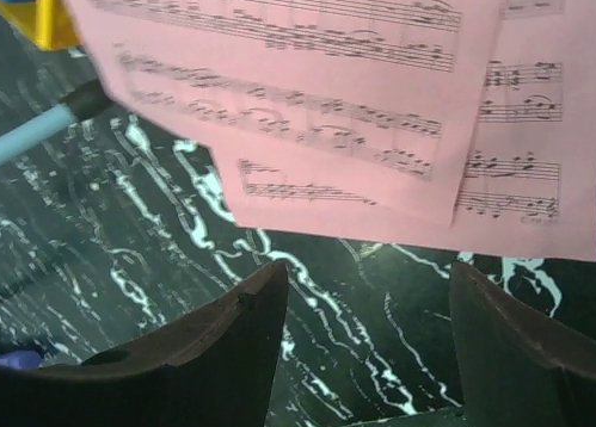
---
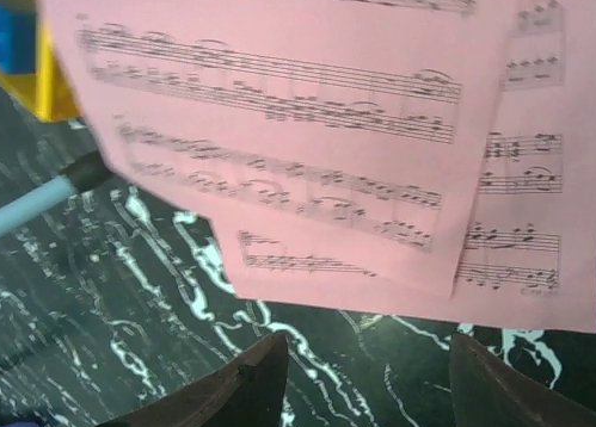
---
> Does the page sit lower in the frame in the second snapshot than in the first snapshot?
yes
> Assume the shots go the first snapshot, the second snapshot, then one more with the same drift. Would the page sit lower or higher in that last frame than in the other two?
lower
